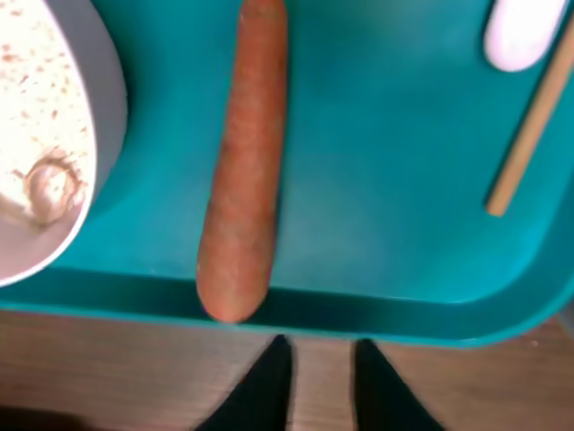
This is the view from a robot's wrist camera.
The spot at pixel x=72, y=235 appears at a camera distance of 12 centimeters.
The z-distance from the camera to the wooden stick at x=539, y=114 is 13 centimeters.
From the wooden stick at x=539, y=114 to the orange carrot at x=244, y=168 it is 11 centimeters.
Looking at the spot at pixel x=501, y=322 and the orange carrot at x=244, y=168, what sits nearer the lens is the orange carrot at x=244, y=168.
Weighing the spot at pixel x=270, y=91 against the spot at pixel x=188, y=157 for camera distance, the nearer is the spot at pixel x=270, y=91.
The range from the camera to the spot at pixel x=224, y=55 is 14 centimeters.
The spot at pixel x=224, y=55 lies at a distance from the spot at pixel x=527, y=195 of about 13 centimeters.
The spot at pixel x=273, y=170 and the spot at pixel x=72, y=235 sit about 6 centimeters from each other.
